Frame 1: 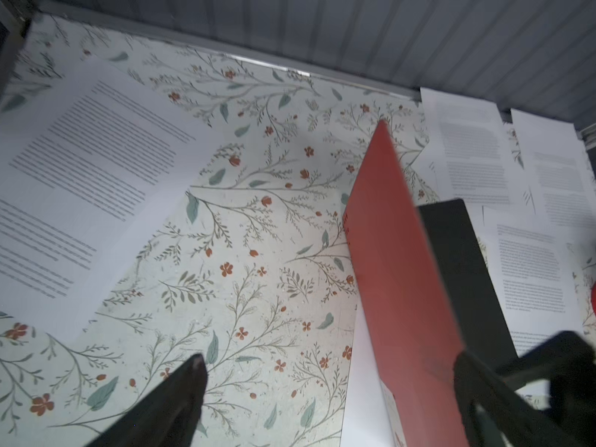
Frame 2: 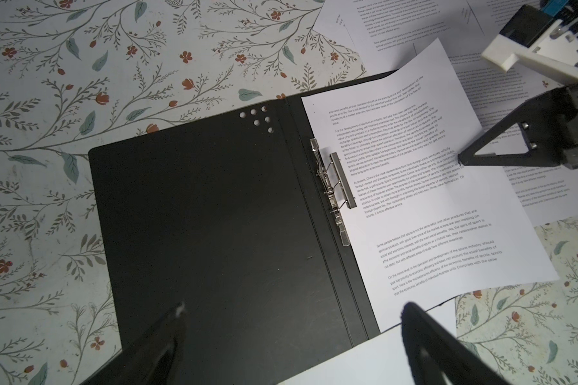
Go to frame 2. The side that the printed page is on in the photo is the right.
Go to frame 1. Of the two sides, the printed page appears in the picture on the left.
